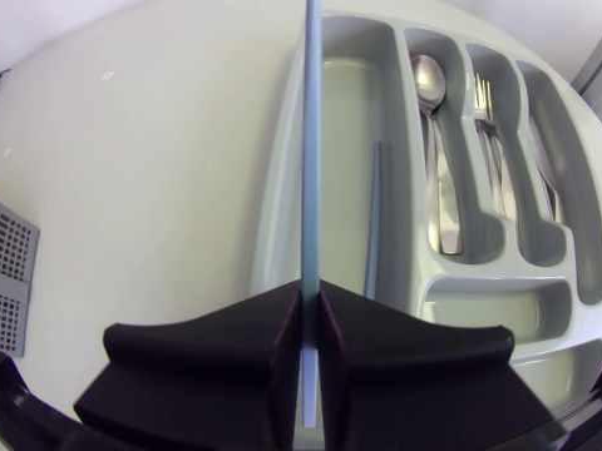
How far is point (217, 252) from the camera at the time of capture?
0.20m

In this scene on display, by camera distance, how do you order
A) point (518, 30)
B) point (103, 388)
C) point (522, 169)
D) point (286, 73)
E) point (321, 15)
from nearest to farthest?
1. point (103, 388)
2. point (522, 169)
3. point (321, 15)
4. point (286, 73)
5. point (518, 30)

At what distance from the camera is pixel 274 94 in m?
0.25

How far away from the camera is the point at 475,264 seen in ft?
0.47

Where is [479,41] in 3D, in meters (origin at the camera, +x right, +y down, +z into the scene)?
(0.182, -0.187, 0.204)

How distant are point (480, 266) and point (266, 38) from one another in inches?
12.96

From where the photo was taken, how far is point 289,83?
18.1cm

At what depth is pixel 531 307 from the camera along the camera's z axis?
154 millimetres

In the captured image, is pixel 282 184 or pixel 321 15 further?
pixel 321 15

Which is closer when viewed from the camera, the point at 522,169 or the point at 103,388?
the point at 103,388

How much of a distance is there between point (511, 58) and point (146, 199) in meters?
0.38

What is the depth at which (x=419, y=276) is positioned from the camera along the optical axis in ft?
0.46

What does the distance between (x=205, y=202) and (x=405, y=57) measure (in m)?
0.20

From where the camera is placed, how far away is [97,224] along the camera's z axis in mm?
207

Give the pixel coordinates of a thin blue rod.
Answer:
[309,149]

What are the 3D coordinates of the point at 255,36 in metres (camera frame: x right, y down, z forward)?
(-0.059, -0.232, 0.294)

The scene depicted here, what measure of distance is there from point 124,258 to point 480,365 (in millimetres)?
233

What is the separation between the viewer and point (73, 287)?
7.35 inches
